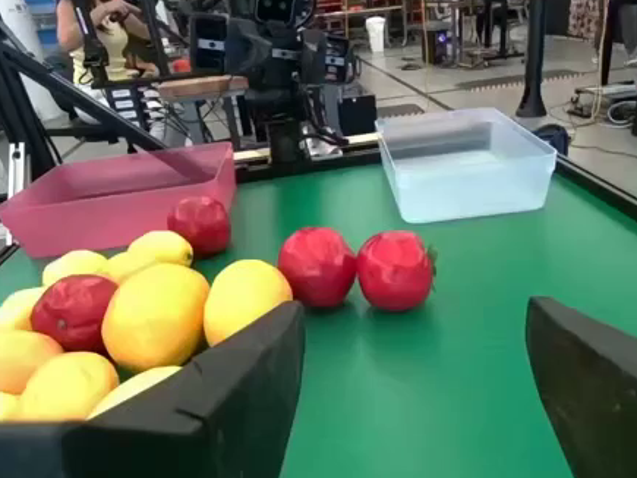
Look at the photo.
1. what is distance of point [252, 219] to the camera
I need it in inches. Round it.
25
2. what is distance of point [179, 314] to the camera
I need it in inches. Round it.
14
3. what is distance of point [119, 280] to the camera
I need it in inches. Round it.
17
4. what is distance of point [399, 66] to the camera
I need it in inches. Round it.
203
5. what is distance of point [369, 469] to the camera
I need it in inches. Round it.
11
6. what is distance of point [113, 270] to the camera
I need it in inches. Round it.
18
